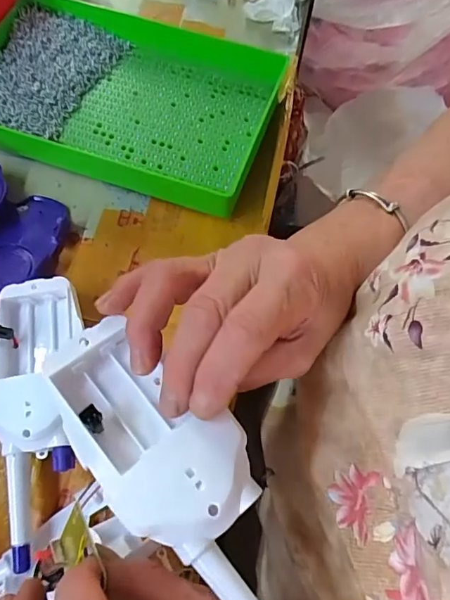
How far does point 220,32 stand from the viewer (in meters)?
0.441

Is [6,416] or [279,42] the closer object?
[6,416]

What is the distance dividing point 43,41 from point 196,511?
392 millimetres

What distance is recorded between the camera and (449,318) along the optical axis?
0.191m

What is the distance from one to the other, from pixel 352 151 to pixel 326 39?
19.0cm

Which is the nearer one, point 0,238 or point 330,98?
point 0,238

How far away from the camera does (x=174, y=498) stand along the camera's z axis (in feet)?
0.597

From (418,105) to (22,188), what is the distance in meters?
0.639

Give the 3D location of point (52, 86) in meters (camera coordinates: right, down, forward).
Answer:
(-0.142, -0.176, 0.370)

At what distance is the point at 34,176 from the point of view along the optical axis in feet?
1.204

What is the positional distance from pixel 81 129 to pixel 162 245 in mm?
123

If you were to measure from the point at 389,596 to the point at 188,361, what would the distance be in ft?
0.447

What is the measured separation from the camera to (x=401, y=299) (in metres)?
0.217

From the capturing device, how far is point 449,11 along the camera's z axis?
65.4 cm

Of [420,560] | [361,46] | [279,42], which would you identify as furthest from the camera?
[361,46]

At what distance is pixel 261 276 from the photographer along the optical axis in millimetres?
205

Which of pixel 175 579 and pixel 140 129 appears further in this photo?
pixel 140 129

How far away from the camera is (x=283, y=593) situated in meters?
0.273

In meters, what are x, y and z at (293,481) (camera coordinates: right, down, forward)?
(0.040, 0.107, 0.269)

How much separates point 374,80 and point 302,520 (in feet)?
2.368

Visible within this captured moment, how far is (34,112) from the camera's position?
0.361 meters

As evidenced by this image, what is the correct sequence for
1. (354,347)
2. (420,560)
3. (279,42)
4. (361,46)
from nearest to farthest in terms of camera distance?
(420,560), (354,347), (279,42), (361,46)

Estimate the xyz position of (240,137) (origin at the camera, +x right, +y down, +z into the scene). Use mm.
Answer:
(12, -134, 375)
